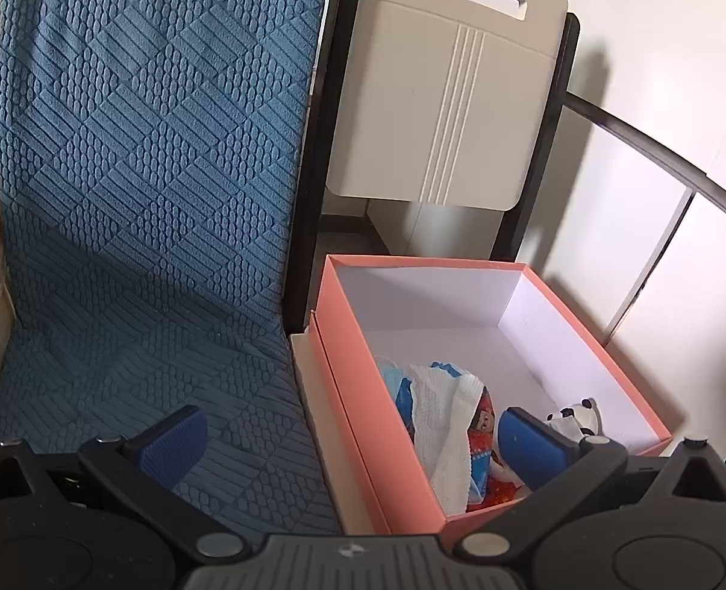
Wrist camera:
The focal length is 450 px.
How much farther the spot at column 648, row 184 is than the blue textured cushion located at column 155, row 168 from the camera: 9.2cm.
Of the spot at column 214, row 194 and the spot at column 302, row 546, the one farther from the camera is the spot at column 214, row 194.
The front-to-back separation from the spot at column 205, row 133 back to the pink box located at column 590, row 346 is 7.6cm.
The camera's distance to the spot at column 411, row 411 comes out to 41.1cm.
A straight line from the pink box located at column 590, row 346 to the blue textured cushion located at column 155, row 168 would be 55.3cm long.
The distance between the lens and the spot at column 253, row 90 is 43.1cm.
